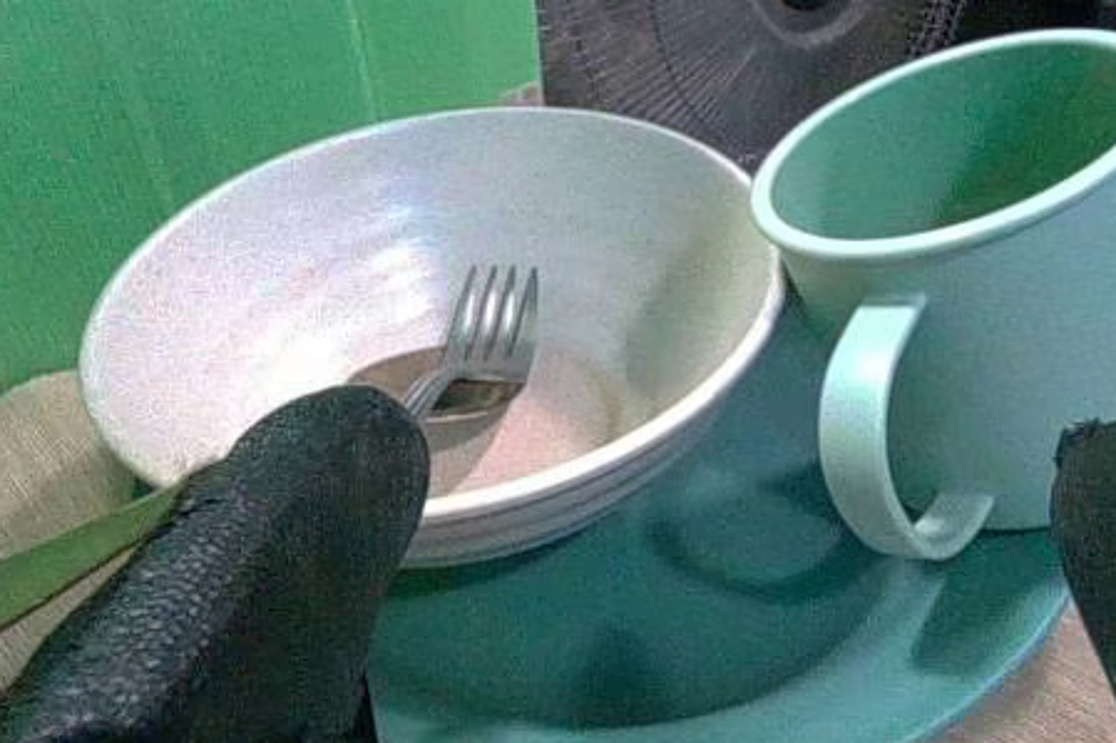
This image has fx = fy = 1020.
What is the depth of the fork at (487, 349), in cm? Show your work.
Actual size: about 2.6 cm
Opposite edges: (447, 328), (529, 371)
Size in the image = sqrt((529 - 447)^2 + (371 - 328)^2) = 93 px
Distance = focal length * actual size / size in the image = 1020 * 2.6 / 93 = 28.5 cm
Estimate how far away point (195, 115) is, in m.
0.310
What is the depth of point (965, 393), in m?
0.186
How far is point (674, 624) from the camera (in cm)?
21.9
